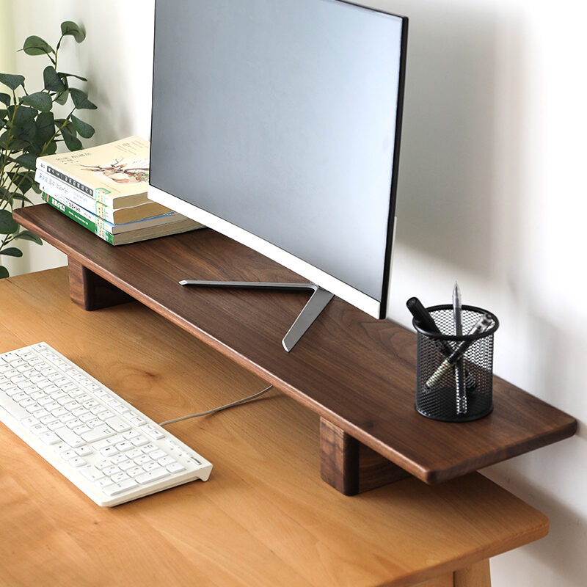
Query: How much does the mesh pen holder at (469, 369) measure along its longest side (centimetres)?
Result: 11.7 centimetres
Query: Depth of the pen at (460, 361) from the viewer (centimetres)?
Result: 140.4 centimetres
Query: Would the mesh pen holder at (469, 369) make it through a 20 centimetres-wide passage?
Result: yes
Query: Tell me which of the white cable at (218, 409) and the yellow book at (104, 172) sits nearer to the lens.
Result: the white cable
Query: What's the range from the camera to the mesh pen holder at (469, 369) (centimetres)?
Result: 143.0 centimetres
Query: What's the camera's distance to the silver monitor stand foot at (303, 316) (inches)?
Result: 63.0 inches
